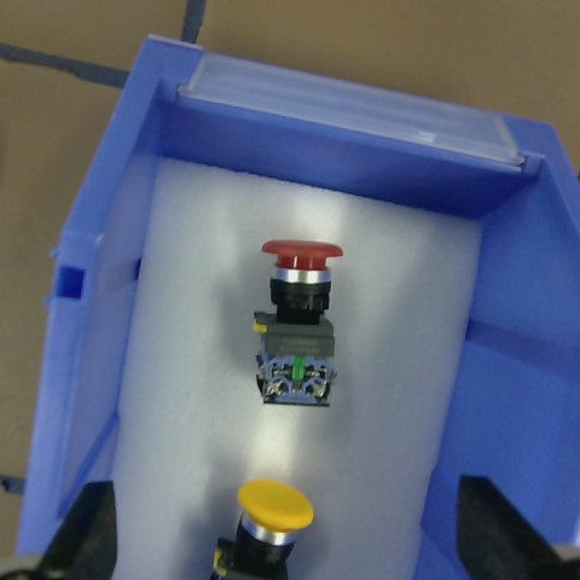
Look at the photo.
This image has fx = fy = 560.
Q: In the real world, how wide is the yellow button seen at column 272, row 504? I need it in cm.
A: 3.8 centimeters
